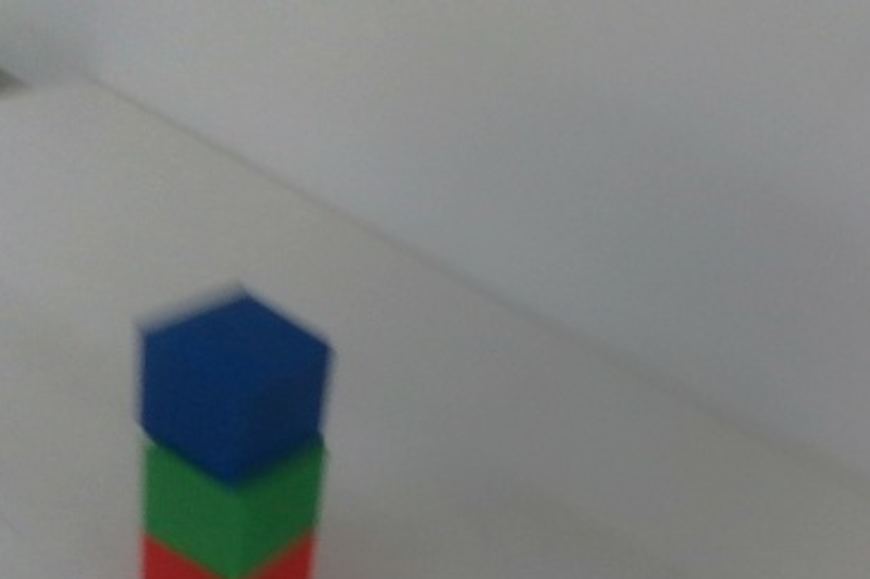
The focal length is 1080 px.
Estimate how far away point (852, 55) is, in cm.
58.3
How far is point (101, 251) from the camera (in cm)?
67.3
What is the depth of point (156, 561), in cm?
45.9
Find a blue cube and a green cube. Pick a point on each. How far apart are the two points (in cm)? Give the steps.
Blue cube: at (237, 365), depth ≈ 39.3 cm
Green cube: at (230, 525), depth ≈ 42.6 cm
Offset in the image plane ≈ 6.3 cm
Depth offset = 42.6 − 39.3 = 3.3 cm
Straight-line distance = √(offset in the image plane² + depth offset²) = √(6.3² + 3.3²) = 7.1 cm
